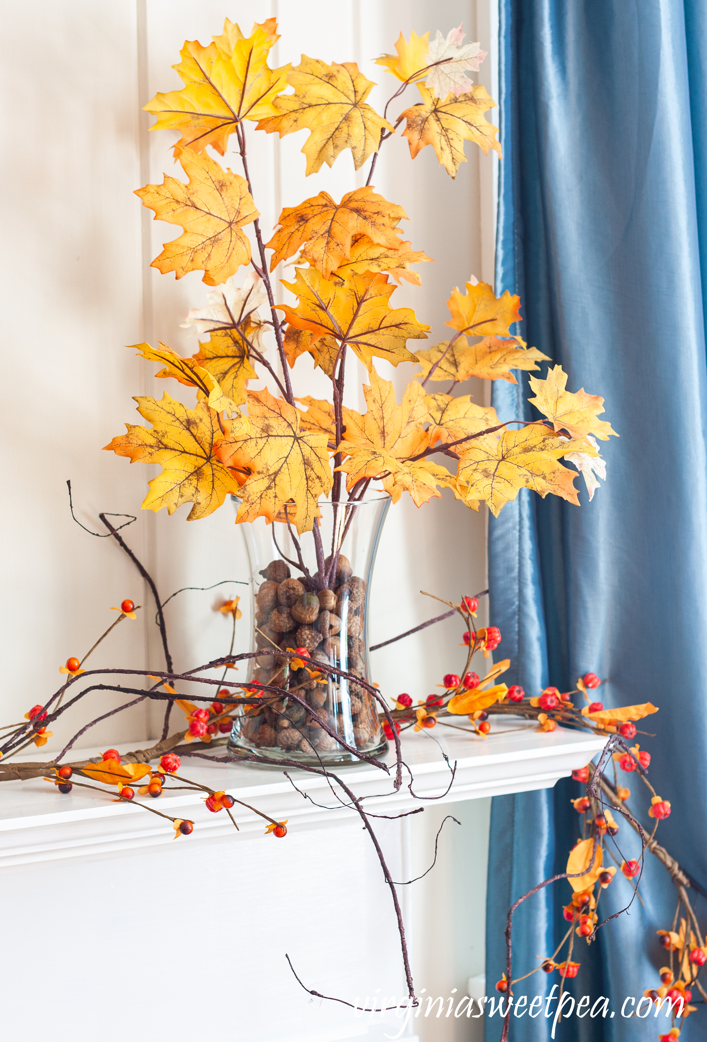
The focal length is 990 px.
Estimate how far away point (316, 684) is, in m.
0.767
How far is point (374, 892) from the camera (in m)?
0.960
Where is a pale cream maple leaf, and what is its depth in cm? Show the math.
Position in the image: (229, 305)
Edges: (182, 328), (262, 288)
Apparent span = sqrt((262 - 182)**2 + (328 - 288)**2) = 89 px
True span ~ 7.7 cm
Depth = focal length * true span / apparent span = 990 * 7.7 / 89 = 85.7 cm
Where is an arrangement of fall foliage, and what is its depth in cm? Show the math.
Position in the image: (336, 302)
Edges: (227, 19), (398, 498)
Apparent span = sqrt((398 - 227)**2 + (498 - 19)**2) = 509 px
True span ~ 40.2 cm
Depth = focal length * true span / apparent span = 990 * 40.2 / 509 = 78.2 cm
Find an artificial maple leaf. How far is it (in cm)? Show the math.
Position in the image: (353, 315)
Edges: (283, 284), (424, 338)
Apparent span = sqrt((424 - 283)**2 + (338 - 284)**2) = 151 px
True span ~ 11.9 cm
Depth = focal length * true span / apparent span = 990 * 11.9 / 151 = 78.0 cm
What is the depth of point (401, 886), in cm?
98.2
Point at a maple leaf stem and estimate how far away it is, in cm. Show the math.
Position in the image: (265, 275)
Edges: (238, 125), (294, 407)
Apparent span = sqrt((294 - 238)**2 + (407 - 125)**2) = 288 px
True span ~ 23.7 cm
Depth = focal length * true span / apparent span = 990 * 23.7 / 288 = 81.5 cm
